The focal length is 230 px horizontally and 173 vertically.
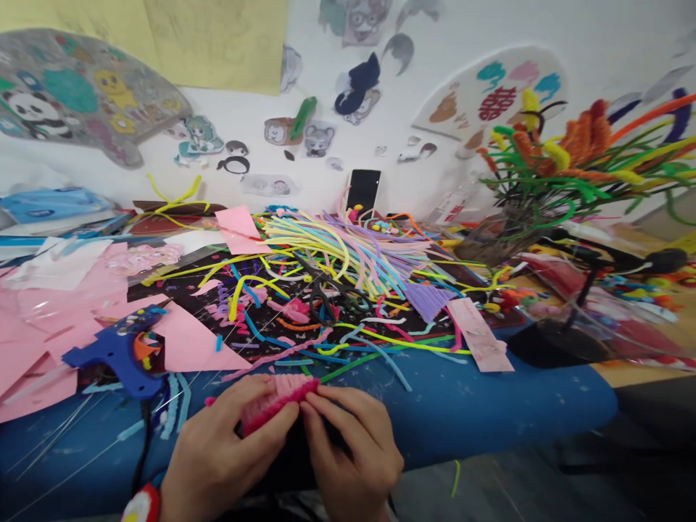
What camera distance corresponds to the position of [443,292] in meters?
0.42

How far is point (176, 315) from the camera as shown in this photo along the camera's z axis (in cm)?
25.2

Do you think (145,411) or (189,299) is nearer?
(145,411)

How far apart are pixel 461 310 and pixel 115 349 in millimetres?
459

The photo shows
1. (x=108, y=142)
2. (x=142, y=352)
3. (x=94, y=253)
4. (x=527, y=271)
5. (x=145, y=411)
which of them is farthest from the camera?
(x=527, y=271)

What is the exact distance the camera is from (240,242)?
1.307ft

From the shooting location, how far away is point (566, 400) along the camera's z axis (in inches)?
14.23

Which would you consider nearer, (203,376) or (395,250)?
(203,376)

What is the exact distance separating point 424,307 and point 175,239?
0.46 metres

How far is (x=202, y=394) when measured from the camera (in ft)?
0.68

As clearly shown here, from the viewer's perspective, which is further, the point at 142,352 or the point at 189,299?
the point at 189,299

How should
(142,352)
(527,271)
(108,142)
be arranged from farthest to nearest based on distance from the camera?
(527,271) → (108,142) → (142,352)

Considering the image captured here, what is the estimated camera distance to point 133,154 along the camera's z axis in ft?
1.25

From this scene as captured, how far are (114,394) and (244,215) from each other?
1.421 feet

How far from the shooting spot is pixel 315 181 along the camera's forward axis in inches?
22.93

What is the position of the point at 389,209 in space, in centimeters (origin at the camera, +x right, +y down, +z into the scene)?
(11.1, -20.5, 74.6)

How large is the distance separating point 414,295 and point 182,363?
0.35 metres

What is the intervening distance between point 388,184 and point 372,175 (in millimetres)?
73

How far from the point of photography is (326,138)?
0.51m

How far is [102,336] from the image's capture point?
188 mm

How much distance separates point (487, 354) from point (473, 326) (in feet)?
0.16

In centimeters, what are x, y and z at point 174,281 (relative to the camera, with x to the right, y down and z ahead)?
(-27.7, 4.4, 31.1)

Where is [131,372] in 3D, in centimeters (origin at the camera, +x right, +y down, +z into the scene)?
(-21.2, 14.8, 17.7)
